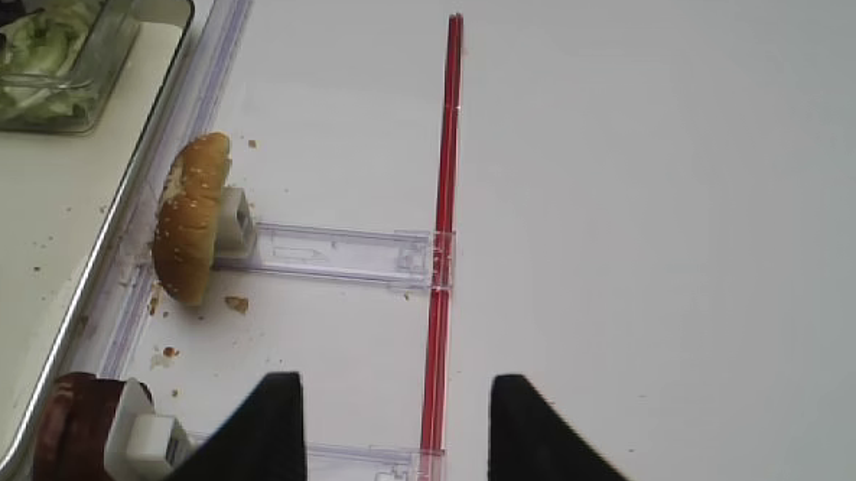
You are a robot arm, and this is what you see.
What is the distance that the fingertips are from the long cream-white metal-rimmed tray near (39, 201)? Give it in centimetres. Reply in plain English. About 37.3 centimeters.
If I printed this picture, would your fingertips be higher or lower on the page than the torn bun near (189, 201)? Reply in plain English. The fingertips are lower in the picture.
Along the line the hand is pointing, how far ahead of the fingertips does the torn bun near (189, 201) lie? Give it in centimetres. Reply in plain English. Around 21.7 centimeters forward.
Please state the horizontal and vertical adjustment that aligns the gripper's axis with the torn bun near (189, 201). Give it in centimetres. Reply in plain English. It's 9.7 centimeters left and 3.4 centimeters down in the gripper's frame.
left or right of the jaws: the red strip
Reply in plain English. Easy: right.
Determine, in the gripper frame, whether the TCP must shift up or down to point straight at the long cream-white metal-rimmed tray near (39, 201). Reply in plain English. The gripper should go down.
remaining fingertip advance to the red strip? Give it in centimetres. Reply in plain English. 20.7 centimeters.
